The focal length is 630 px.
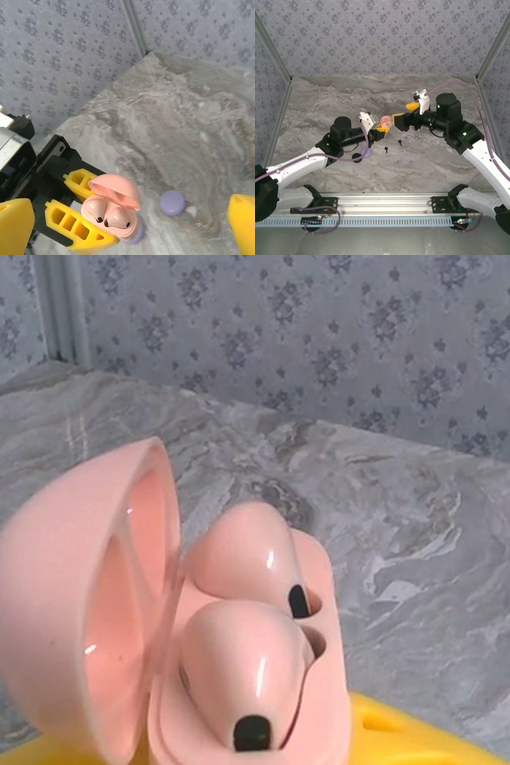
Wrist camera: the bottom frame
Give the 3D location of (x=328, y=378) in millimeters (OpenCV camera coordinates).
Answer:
(85, -152, 728)

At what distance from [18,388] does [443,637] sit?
1.799 feet

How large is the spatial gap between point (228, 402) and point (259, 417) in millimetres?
49

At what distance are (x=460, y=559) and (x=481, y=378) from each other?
0.816 feet

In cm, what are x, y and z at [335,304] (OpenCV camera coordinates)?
(8.6, -22.2, 67.8)

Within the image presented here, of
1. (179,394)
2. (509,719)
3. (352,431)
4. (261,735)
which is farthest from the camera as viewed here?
(179,394)

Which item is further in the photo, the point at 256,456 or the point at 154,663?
the point at 256,456

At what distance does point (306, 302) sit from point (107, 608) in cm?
66.8

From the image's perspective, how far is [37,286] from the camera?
2.546 feet

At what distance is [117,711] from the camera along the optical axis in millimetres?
62

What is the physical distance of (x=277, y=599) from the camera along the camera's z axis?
0.254 feet

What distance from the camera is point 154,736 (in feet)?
0.197

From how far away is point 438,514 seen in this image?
0.547m

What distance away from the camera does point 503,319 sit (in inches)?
24.40

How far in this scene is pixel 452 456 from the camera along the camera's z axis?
2.058ft

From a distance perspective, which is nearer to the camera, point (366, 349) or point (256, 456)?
point (256, 456)

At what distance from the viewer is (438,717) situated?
380mm

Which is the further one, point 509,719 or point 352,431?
point 352,431

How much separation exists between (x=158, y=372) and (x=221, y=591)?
2.539 feet

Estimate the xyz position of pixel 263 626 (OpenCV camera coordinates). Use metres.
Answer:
(0.001, 0.011, 0.062)

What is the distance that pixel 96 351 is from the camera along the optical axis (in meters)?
0.840

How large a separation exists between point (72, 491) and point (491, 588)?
0.456 m

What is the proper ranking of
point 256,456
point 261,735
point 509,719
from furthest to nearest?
1. point 256,456
2. point 509,719
3. point 261,735
